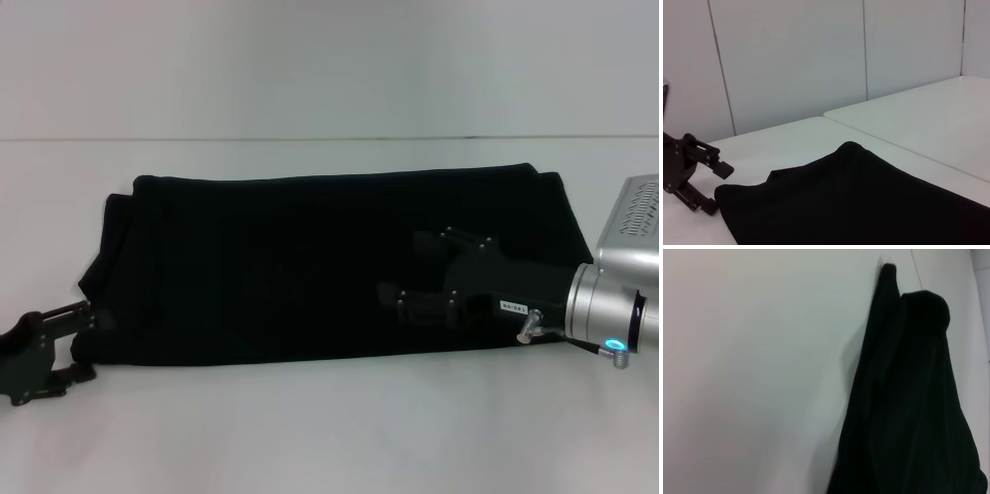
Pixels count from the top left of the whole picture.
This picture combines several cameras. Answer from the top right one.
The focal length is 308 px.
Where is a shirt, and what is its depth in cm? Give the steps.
Location: (867, 204)
Opposite edges: (714, 193), (954, 193)
Size in the image = 954 - 714 = 240 px
True size: about 33.4 cm
Distance from the camera = focal length * true size / size in the image = 308 * 33.4 / 240 = 42.9 cm
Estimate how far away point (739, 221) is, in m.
0.389
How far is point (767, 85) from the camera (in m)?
0.778
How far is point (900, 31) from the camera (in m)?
0.923
